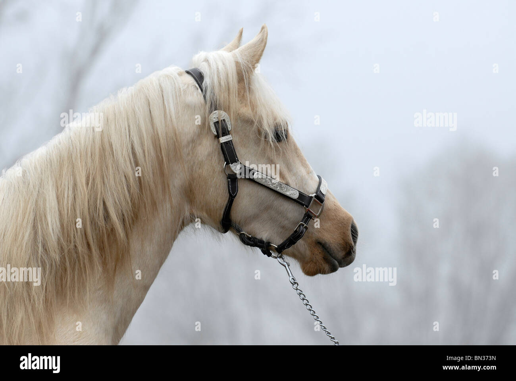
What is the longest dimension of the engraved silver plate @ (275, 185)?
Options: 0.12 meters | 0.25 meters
0.12 meters
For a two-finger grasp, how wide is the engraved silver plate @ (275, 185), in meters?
0.02 meters.
